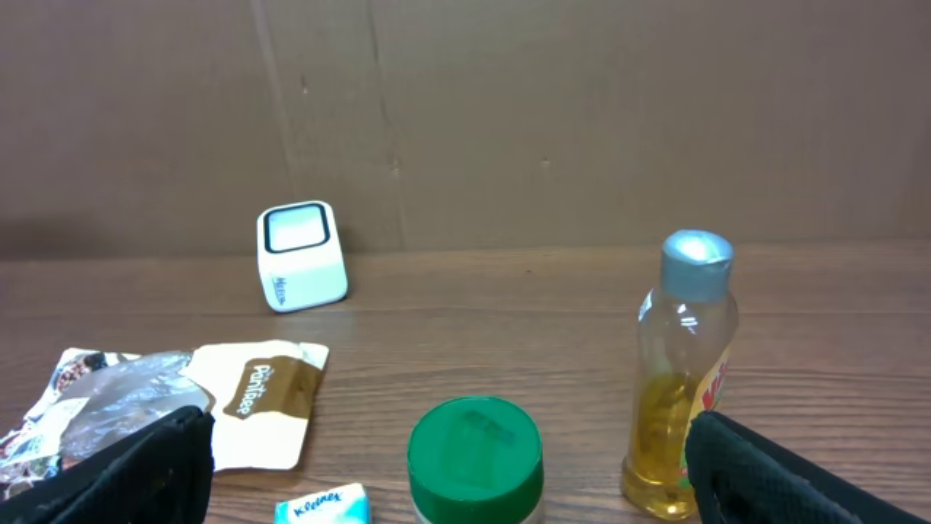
[request] In 3D, how far are the fingertips from the green-lidded jar at <476, 444>?
A. 142 mm
B. 201 mm
C. 100 mm
[reply] A.
[request] Sideways adjustment for the packet at <250, 383>?
A. right 169 mm
B. left 169 mm
[reply] B.
[request] Please estimate how far the packet at <250, 383> lies ahead of the gripper tips along its pointing axis.
A. 478 mm
B. 227 mm
[reply] B.
